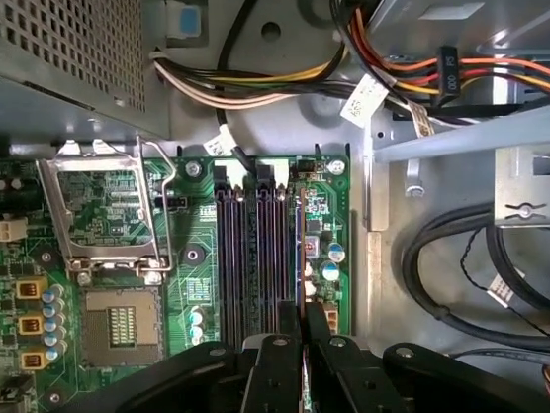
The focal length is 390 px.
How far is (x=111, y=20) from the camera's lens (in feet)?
0.424

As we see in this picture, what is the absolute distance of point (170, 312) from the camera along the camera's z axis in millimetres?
202

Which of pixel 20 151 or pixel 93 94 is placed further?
pixel 20 151

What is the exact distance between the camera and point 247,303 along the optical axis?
197 mm

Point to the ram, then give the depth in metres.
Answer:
(301, 257), 0.193 metres

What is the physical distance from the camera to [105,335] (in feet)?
0.655

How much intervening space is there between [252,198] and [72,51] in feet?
0.346

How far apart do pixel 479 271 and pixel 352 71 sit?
13.0 centimetres

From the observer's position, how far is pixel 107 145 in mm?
167

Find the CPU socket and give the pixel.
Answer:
[123,328]

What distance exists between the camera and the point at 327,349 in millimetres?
117

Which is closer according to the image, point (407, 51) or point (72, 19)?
point (72, 19)

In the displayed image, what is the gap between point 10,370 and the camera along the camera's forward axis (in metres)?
0.202

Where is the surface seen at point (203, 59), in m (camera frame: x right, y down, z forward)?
(-0.037, -0.076, 0.202)

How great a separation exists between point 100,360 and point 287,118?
0.521 ft

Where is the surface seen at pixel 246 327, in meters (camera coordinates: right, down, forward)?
(-0.014, 0.061, 0.198)

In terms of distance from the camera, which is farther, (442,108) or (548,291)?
(548,291)

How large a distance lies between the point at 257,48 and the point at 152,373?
16.4 cm

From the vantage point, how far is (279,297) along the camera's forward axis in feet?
0.642
